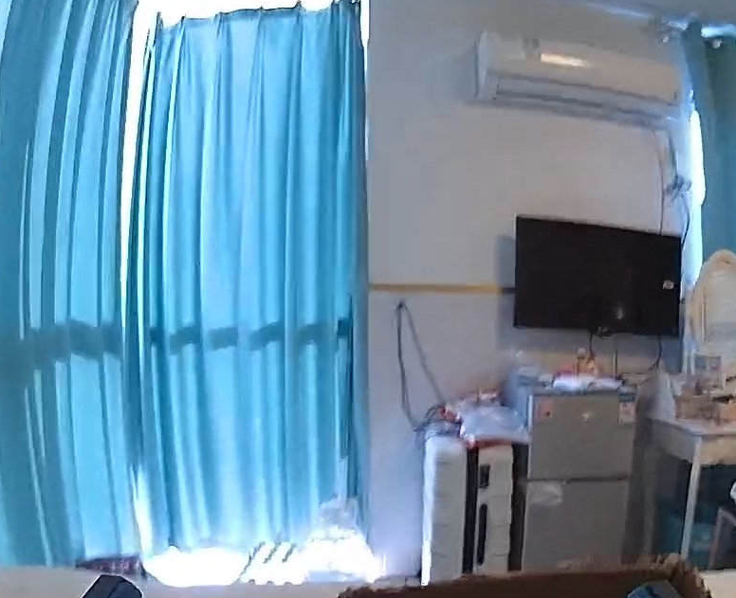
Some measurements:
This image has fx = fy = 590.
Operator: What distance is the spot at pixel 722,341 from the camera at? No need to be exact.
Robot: 209 cm.
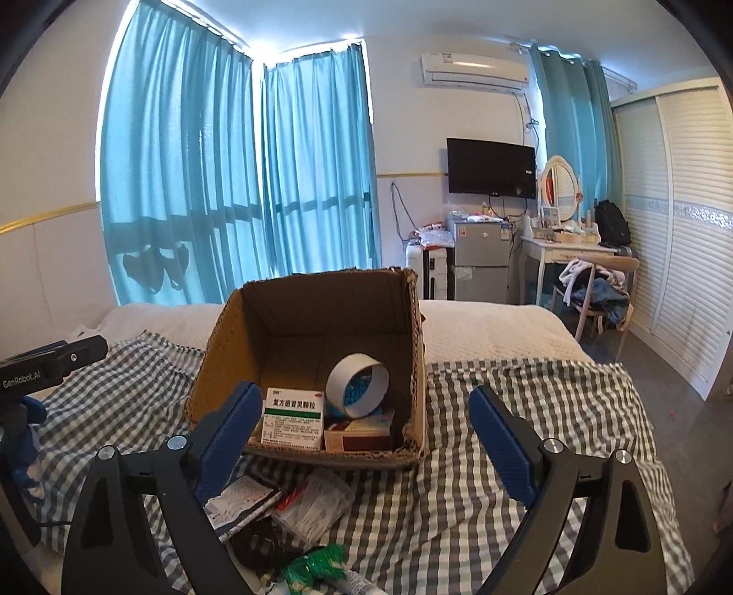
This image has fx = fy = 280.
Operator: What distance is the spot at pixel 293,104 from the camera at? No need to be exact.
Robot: 187 cm.
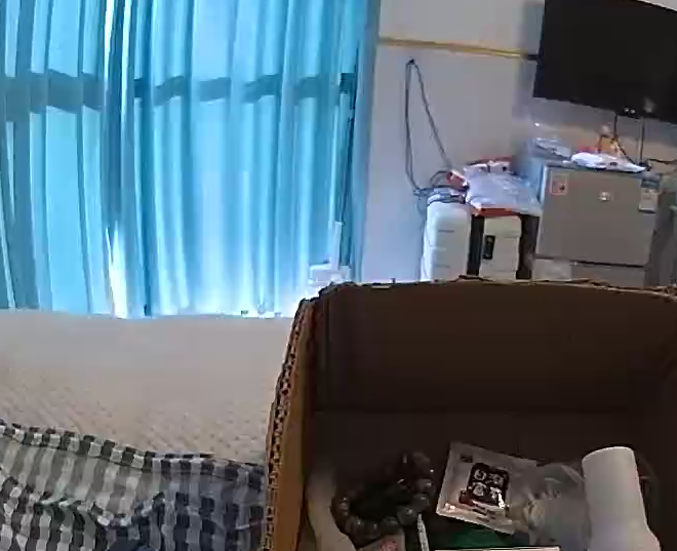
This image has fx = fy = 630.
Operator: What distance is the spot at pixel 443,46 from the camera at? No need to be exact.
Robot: 204 cm.
